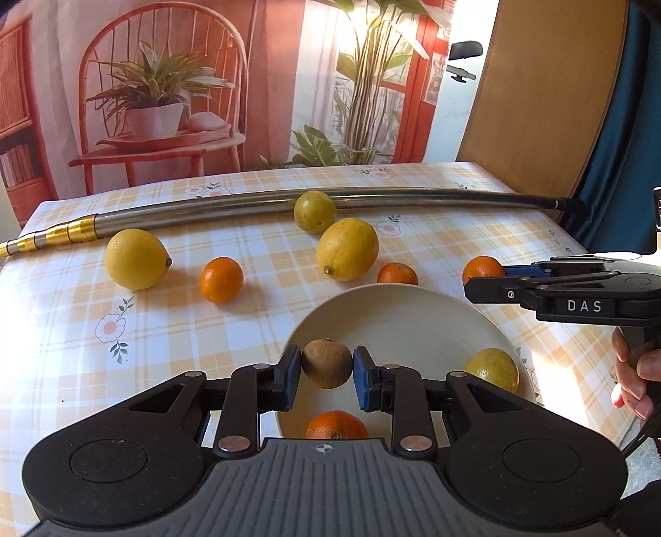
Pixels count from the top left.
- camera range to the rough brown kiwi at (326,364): 5.4 inches
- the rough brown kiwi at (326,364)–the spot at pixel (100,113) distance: 30.1 inches
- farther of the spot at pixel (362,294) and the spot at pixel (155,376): the spot at pixel (362,294)
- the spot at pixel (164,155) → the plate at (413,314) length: 26.9 inches
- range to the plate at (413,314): 10.3 inches
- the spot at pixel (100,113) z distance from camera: 19.6 inches
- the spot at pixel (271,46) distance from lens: 20.9 inches
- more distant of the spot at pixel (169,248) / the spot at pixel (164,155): the spot at pixel (164,155)
